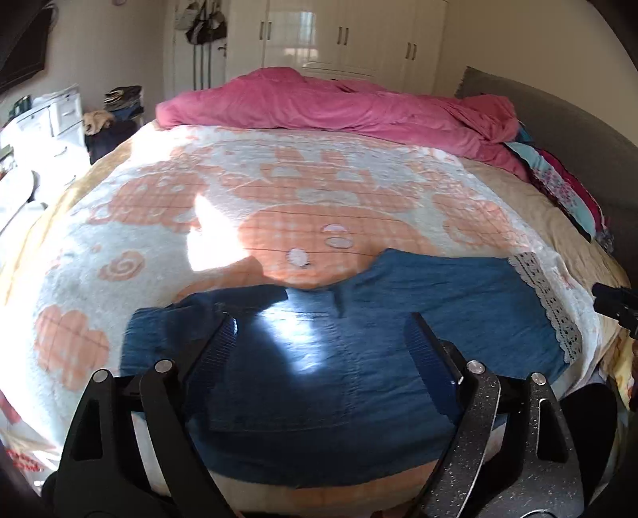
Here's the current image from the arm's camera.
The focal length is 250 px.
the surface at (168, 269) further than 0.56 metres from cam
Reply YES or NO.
NO
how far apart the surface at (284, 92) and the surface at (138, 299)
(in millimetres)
769 millimetres
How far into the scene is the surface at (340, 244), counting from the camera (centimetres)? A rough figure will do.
32 centimetres
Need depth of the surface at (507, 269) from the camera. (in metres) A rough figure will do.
0.29 metres
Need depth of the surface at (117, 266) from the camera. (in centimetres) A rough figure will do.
24 centimetres
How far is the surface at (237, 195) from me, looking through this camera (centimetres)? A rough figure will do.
38 centimetres
